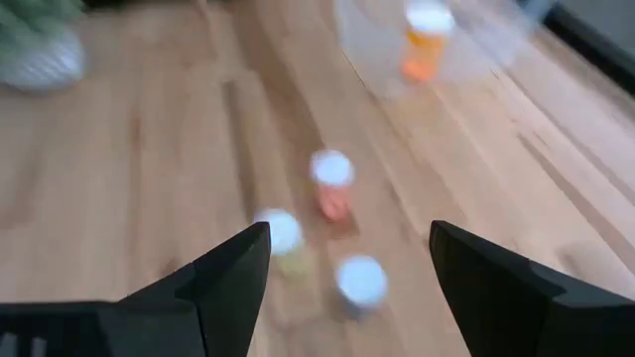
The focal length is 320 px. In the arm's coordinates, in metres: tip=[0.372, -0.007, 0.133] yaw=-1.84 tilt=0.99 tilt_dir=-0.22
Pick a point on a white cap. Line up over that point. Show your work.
White cap: pixel (362, 281)
Going straight down, the gripper lands at: (355, 298)
Error right in the image: about 0.005 m
Error up in the image: about 0.010 m
Image right, in the arm's axes = (cos(yaw), sin(yaw)) = (cos(-1.84), sin(-1.84)) = (-0.266, -0.964)
Image up, in the arm's axes = (-sin(yaw), cos(yaw)) = (0.964, -0.266)
Move = error right * image right + error up * image up = 0.005 * (-0.266, -0.964) + 0.010 * (0.964, -0.266) = (0.008, -0.007) m
Target = tip + move = (0.372, -0.007) + (0.008, -0.007) = (0.380, -0.014) m
Distance to move = sqrt(0.008^2 + (-0.007)^2) = 0.011 m
Lined up already (within 0.02 m)? 0.011 < 0.02, so yes
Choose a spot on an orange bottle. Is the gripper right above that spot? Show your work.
Orange bottle: pixel (429, 15)
Going straight down, the gripper lands at: (355, 298)
Error right in the image: about 0.082 m
Error up in the image: about 0.255 m
Image right, in the arm's axes = (cos(yaw), sin(yaw)) = (cos(-1.84), sin(-1.84)) = (-0.266, -0.964)
Image up, in the arm's axes = (-sin(yaw), cos(yaw)) = (0.964, -0.266)
Move = error right * image right + error up * image up = 0.082 * (-0.266, -0.964) + 0.255 * (0.964, -0.266) = (0.224, -0.147) m
Target = tip + move = (0.372, -0.007) + (0.224, -0.147) = (0.596, -0.154) m
Distance to move = sqrt(0.224^2 + (-0.147)^2) = 0.268 m
Lined up (within 0.02 m)? 0.268 >= 0.02, so no
